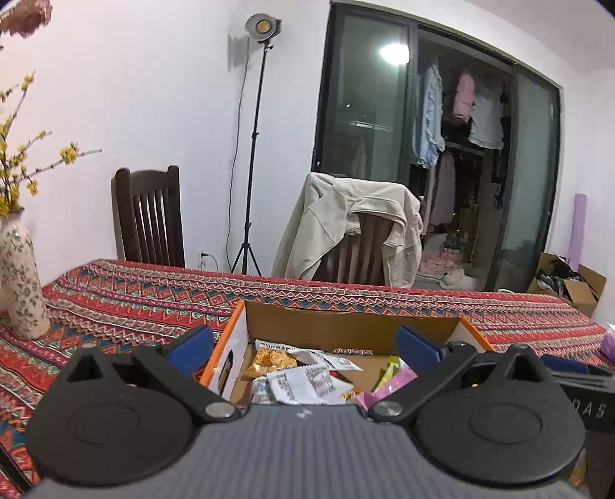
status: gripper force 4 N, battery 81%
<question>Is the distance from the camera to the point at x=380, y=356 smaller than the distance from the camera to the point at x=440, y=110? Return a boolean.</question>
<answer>true</answer>
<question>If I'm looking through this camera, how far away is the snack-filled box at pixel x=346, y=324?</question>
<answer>15.1 inches</answer>
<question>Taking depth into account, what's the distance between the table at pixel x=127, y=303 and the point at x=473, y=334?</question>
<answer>22.0 inches</answer>
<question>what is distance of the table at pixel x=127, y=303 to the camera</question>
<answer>17.2 inches</answer>
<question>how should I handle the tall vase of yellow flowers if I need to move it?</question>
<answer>Grip the vase body gently with steady support and keep it upright so it doesn't tip over.</answer>
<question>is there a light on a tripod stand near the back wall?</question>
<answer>yes, there is</answer>
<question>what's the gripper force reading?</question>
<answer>4 N</answer>
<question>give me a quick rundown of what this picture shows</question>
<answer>A gripper's dark jaws with blue tips frame an open cardboard box of packets on a patterned red cloth, with chairs, a tripod light, a vase of yellow flowers and a wardrobe of hanging clothes behind.</answer>
